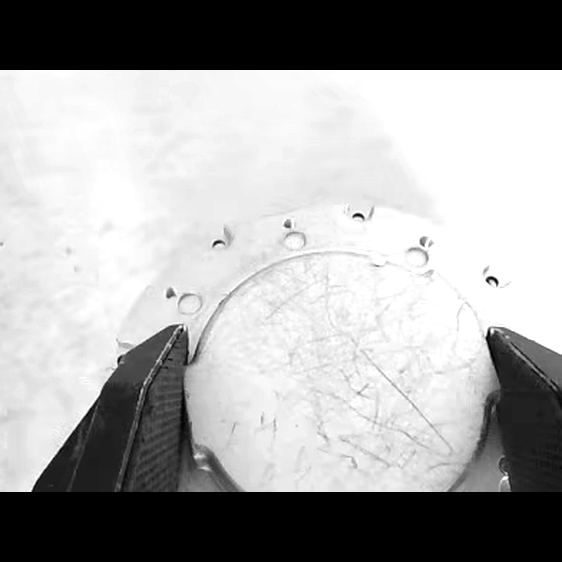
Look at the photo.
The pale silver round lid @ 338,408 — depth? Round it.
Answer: 0.09 m
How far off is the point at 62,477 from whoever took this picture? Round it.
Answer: 0.07 m
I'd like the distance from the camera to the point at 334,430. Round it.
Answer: 0.09 m
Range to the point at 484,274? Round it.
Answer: 0.11 m
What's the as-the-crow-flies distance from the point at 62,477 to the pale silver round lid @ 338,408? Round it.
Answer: 0.04 m
